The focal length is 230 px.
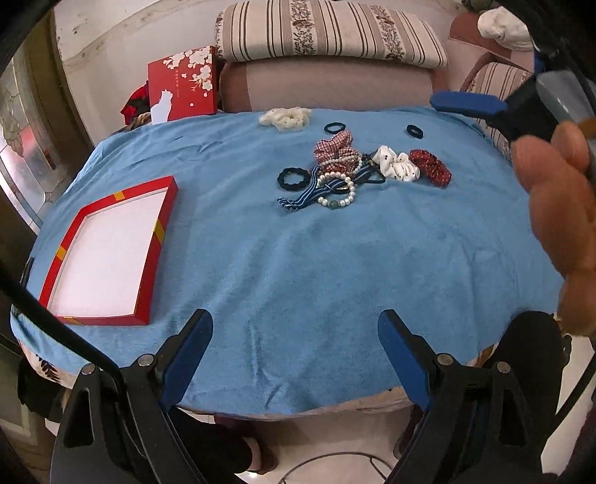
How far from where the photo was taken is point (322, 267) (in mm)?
257

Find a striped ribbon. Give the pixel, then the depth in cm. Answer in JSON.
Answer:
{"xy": [308, 191], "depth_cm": 33.3}

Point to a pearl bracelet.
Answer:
[337, 190]

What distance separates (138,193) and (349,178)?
0.385 meters

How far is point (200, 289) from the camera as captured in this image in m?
0.244

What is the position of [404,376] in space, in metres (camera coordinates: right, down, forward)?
(0.044, 0.052, 0.075)

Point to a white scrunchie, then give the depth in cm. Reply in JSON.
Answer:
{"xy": [394, 164], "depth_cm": 35.6}

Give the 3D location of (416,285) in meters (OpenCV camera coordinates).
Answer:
(0.138, 0.042, 0.236)

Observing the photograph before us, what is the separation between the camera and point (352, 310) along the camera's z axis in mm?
225

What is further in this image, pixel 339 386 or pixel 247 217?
pixel 247 217

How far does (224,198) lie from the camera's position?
343 millimetres

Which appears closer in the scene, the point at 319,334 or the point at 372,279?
the point at 319,334

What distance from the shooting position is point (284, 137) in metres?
0.458

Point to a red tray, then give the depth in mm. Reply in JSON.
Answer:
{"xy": [148, 260], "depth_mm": 243}

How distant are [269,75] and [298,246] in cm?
59.3

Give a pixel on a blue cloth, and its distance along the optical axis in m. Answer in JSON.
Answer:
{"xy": [298, 268], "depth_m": 0.257}

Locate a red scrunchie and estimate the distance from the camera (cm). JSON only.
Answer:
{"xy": [430, 165], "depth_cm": 34.4}

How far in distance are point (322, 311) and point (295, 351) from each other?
0.158ft

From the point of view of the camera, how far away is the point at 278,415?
0.594 feet

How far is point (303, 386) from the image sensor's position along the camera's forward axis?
0.608ft

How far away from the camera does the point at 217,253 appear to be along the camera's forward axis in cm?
27.6

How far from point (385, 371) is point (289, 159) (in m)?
0.363

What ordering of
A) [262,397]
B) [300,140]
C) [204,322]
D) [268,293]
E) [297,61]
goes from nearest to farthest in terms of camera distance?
[204,322] → [262,397] → [268,293] → [300,140] → [297,61]
